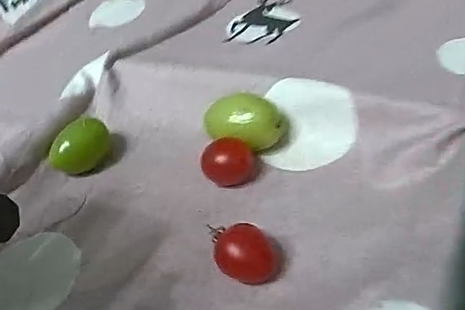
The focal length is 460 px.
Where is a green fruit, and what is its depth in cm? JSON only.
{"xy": [248, 118], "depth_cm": 27.1}
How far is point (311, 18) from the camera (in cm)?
38.6
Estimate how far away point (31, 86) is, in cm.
43.2
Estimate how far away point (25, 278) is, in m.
0.266
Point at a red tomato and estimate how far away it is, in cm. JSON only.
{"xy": [227, 162], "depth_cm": 26.2}
